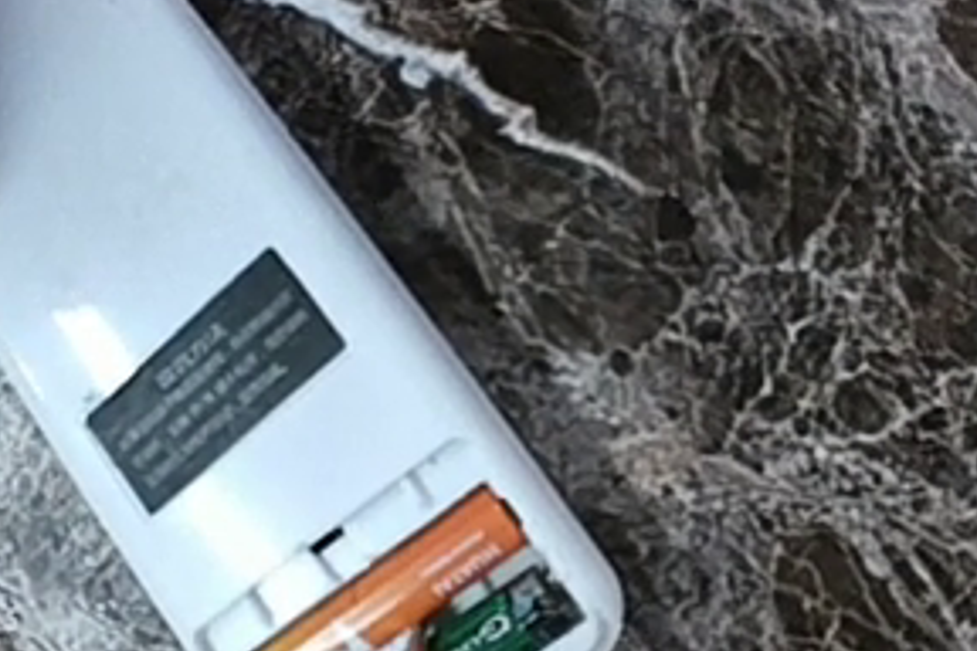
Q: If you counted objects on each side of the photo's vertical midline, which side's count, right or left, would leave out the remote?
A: right
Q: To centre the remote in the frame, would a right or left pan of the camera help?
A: left
